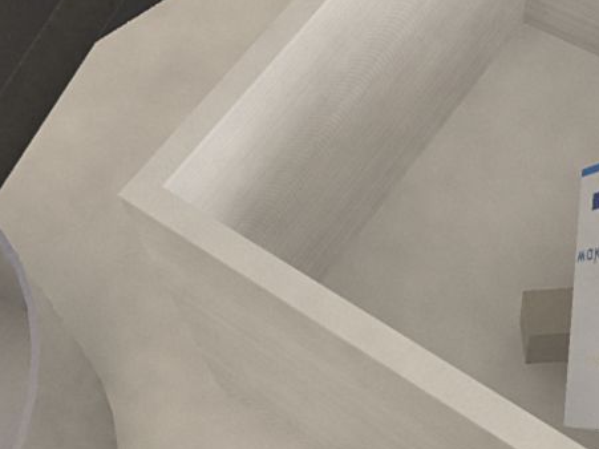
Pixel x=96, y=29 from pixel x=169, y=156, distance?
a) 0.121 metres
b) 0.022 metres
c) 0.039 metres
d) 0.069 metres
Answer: a) 0.121 metres
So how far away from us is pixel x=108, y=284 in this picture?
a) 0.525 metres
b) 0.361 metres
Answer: a) 0.525 metres
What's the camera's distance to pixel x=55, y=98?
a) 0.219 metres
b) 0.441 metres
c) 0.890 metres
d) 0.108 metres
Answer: b) 0.441 metres
